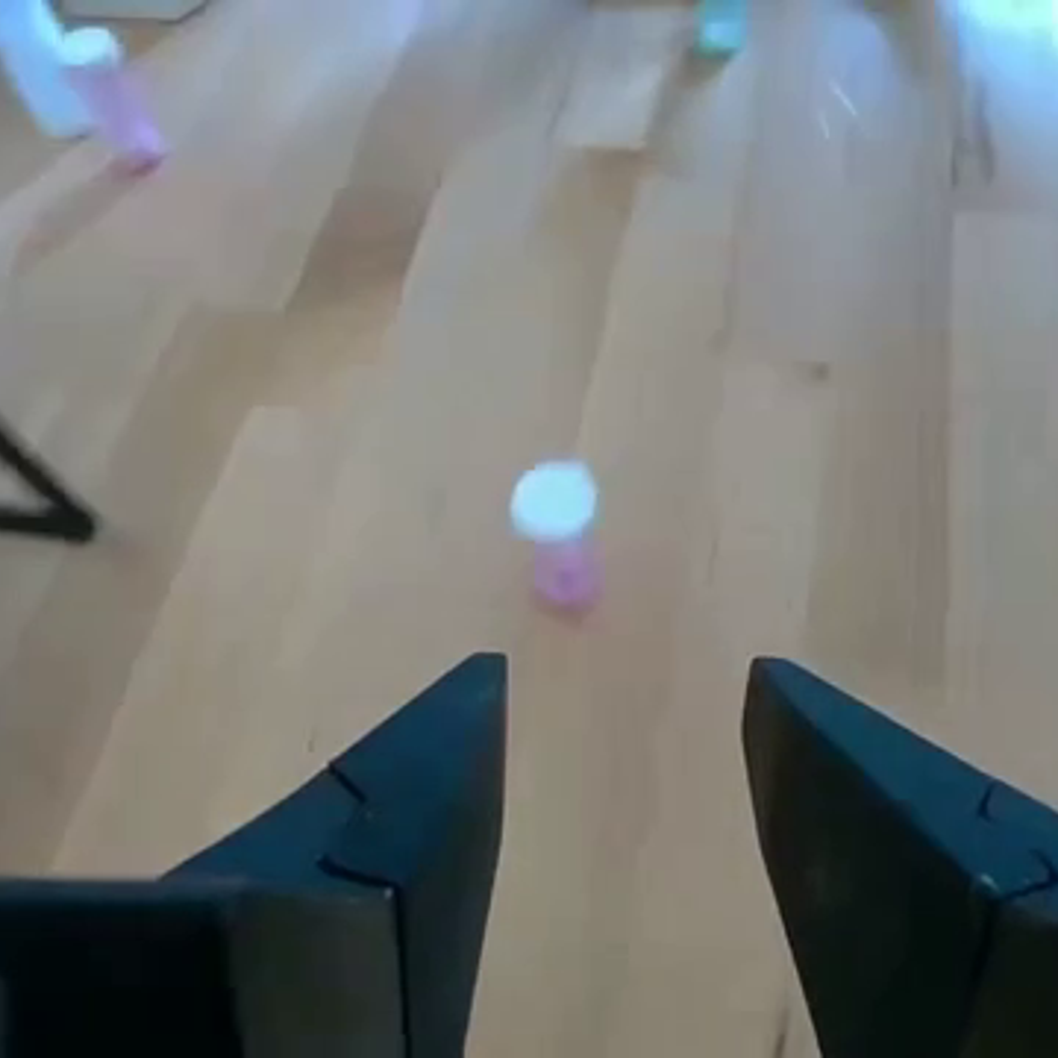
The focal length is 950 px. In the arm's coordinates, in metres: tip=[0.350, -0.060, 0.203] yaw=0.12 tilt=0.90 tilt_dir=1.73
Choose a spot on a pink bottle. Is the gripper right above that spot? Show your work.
Pink bottle: pixel (556, 498)
Going straight down, the gripper lands at: (609, 960)
Gap right in the image ≈ -0.013 m
Gap up in the image ≈ 0.124 m
Image right, in the arm's axes = (cos(yaw), sin(yaw)) = (cos(0.12), sin(0.12)) = (0.993, 0.120)
Image up, in the arm's axes = (-sin(yaw), cos(yaw)) = (-0.120, 0.993)
Move = gap right * image right + gap up * image up = -0.013 * (0.993, 0.120) + 0.124 * (-0.120, 0.993) = (-0.028, 0.122) m
Goal = tip + move = (0.350, -0.060) + (-0.028, 0.122) = (0.322, 0.062) m
Length of the move = sqrt((-0.028)^2 + 0.122^2) = 0.125 m
Lined up (within 0.02 m)? 0.125 >= 0.02, so no
